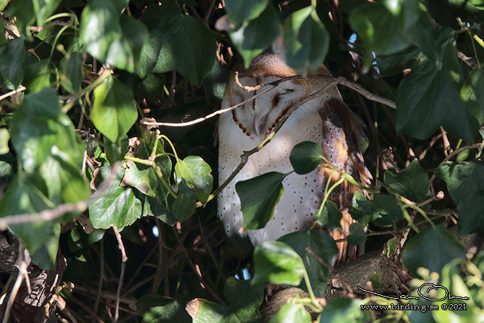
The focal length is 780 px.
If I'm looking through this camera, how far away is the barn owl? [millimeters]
1263 millimeters
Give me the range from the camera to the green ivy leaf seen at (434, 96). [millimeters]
916 millimeters
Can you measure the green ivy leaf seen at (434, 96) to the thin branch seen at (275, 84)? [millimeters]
218 millimeters
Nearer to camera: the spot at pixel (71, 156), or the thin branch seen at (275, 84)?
the spot at pixel (71, 156)
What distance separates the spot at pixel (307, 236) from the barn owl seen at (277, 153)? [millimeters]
396 millimeters
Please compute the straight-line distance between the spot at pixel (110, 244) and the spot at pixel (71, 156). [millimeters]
711 millimeters
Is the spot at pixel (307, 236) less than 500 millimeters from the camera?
no
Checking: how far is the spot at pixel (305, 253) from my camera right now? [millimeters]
873 millimeters
